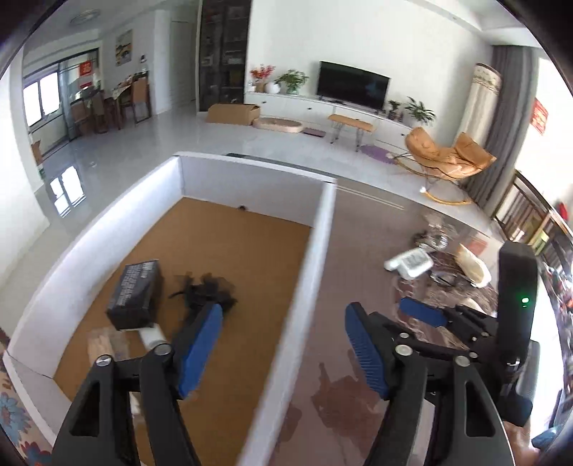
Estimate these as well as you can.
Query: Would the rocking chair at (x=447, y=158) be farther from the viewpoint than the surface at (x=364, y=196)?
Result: yes
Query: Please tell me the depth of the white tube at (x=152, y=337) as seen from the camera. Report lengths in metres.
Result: 0.213 metres
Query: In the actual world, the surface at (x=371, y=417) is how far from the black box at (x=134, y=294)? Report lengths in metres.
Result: 0.324 metres
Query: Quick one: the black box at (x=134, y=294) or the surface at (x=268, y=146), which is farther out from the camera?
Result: the surface at (x=268, y=146)
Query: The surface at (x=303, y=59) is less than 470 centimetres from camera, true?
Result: yes
